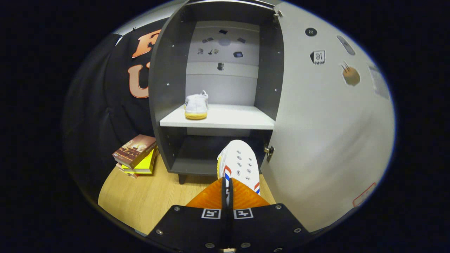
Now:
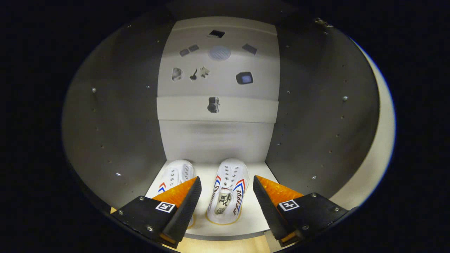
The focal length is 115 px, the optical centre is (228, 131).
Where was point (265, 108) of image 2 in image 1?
[250, 69]
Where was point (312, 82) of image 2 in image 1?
[270, 51]
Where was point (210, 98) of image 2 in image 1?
[219, 63]
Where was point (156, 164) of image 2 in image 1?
[181, 99]
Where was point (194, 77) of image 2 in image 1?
[210, 53]
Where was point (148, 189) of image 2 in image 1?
[175, 109]
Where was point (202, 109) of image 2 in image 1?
[214, 68]
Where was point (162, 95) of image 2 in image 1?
[191, 61]
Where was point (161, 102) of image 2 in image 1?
[190, 65]
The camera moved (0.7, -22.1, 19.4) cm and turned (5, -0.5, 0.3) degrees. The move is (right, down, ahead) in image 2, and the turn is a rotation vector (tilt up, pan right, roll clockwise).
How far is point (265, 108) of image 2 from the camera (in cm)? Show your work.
In image 1: (250, 69)
Lens distortion: too large to triangulate
Depth by eye: about 29.7 cm
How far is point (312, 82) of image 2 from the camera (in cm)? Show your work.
In image 1: (270, 51)
Lens distortion: too large to triangulate
Depth by eye: about 15.3 cm
